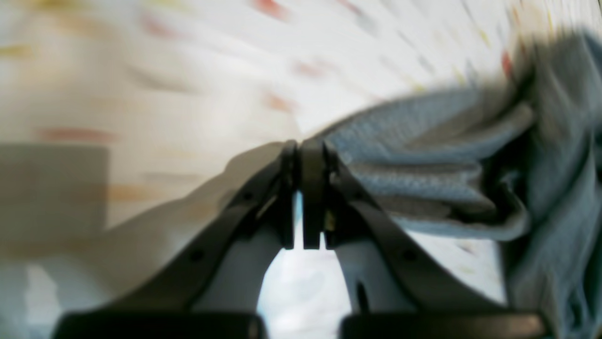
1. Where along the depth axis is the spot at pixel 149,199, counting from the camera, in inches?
4.2 in
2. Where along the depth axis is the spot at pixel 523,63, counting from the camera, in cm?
23.6 cm
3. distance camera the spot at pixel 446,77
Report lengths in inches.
7.4 in
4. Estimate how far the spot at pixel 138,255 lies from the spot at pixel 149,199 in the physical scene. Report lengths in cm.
2.4 cm
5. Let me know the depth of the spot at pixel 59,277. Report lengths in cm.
9.5 cm
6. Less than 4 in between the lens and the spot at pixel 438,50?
no
